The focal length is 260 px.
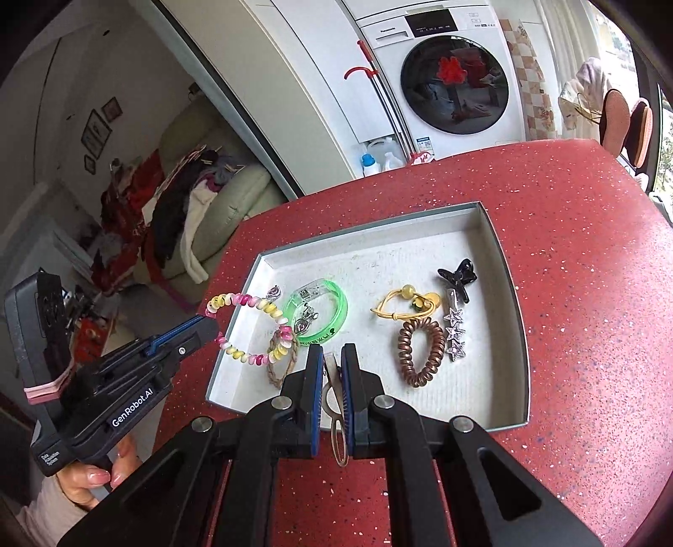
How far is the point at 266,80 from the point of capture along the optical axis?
0.698 meters

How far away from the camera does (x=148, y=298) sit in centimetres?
208.1

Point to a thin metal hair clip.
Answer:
[335, 396]

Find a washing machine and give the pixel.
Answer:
[454,80]

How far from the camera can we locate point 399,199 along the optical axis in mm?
335

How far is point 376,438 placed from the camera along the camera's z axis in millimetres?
66

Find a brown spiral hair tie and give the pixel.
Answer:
(421, 354)

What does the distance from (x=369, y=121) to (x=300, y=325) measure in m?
1.172

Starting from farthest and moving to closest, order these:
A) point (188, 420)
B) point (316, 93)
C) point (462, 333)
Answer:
1. point (316, 93)
2. point (188, 420)
3. point (462, 333)

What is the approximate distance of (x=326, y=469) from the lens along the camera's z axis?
177 millimetres

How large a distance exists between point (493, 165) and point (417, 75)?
2.833 feet

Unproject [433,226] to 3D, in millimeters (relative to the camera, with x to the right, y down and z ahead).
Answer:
(112, -66, 258)

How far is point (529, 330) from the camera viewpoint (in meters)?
0.163

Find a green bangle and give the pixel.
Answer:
[341,311]

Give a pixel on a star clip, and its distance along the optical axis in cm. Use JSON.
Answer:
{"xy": [455, 335], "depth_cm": 18.6}

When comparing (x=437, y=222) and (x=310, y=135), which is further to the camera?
(x=310, y=135)

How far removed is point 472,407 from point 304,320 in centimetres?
18.6

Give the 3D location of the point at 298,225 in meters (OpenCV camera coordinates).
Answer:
(-0.051, -0.103, 0.418)

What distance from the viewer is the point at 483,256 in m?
0.222

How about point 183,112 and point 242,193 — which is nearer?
point 242,193

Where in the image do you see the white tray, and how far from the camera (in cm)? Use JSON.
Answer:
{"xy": [511, 295], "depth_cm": 16.0}

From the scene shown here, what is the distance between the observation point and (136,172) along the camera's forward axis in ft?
6.220

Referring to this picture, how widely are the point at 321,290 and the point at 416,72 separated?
1073mm
